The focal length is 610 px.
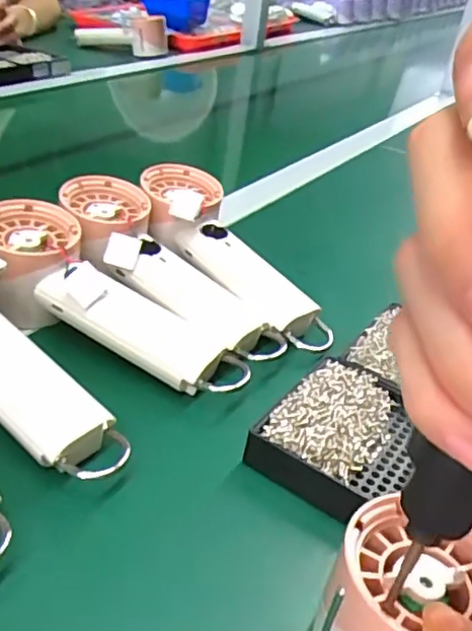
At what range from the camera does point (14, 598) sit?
0.245 metres

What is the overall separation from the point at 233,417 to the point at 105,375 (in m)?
0.078

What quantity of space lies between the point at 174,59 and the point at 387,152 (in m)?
0.559

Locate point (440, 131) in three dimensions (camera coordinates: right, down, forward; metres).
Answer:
(0.045, -0.041, 0.138)

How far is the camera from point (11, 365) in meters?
0.313

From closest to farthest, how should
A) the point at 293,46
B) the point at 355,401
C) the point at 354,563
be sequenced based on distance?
the point at 354,563 < the point at 355,401 < the point at 293,46

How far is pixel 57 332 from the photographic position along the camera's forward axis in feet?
1.266

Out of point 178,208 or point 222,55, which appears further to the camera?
point 222,55

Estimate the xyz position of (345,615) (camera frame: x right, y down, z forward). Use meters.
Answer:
(0.039, 0.107, 0.215)

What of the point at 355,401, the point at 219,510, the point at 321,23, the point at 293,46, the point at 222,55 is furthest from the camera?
the point at 321,23

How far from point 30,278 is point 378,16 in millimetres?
1929

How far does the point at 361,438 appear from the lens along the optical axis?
0.319 metres

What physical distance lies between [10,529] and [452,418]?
200 mm

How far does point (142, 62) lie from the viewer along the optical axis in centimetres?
111.7

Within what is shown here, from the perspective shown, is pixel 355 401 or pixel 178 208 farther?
pixel 178 208

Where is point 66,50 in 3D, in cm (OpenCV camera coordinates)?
(-36.3, -56.6, 130.7)

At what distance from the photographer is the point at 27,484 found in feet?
0.922

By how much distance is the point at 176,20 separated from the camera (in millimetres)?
1292

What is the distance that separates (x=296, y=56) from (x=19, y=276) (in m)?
1.336

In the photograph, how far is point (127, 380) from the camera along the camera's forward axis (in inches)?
13.90

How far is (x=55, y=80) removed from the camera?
951 mm

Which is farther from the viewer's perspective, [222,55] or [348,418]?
[222,55]

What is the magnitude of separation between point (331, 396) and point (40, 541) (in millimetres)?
164
